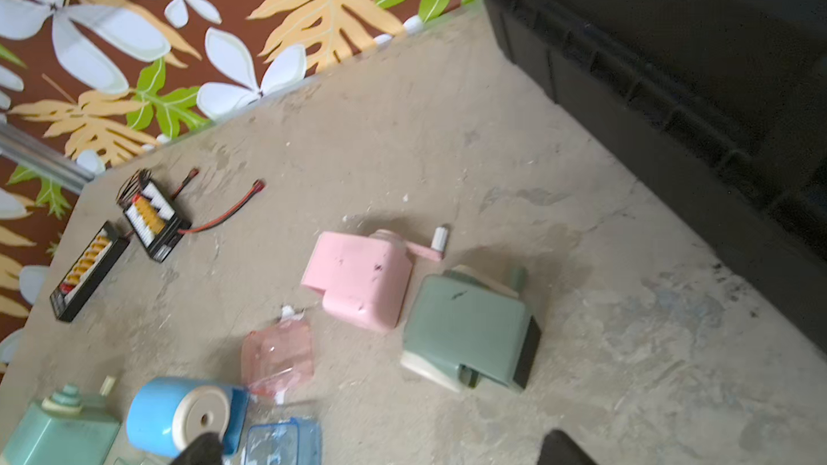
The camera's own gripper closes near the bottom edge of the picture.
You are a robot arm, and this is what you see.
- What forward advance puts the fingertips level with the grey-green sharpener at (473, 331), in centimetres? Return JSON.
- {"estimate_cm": 13.2}
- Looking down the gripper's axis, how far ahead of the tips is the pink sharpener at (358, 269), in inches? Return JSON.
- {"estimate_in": 8.0}
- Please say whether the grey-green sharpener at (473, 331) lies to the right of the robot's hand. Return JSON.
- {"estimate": true}
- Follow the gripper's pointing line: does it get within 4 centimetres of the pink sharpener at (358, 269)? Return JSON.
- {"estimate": false}
